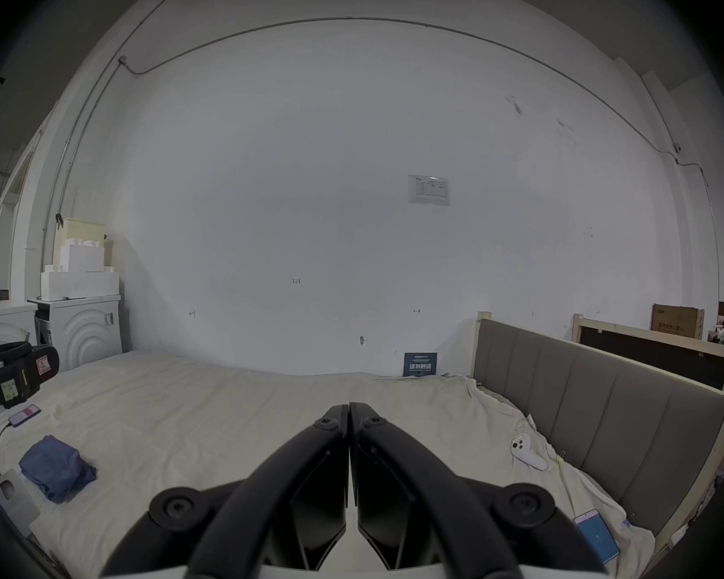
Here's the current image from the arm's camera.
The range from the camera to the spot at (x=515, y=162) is 47.1in.
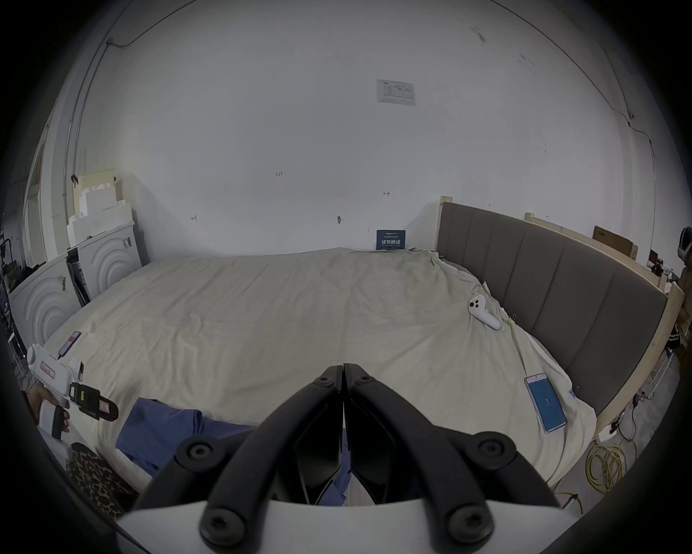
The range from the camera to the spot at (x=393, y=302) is 24.7in.
